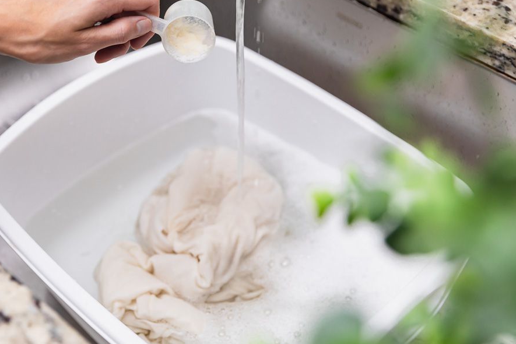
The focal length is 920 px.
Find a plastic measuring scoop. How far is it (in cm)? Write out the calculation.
Pixel: (185, 30)
Opposite edges: (138, 11), (211, 50)
Size in pixels = √((211 − 138)² + (50 − 11)²) = 83 px
True size ≈ 7.2 cm
Depth = focal length × true size / size in pixels = 920 × 7.2 / 83 = 79.8 cm
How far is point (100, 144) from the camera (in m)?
1.063
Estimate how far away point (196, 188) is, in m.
0.997
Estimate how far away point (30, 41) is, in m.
0.776
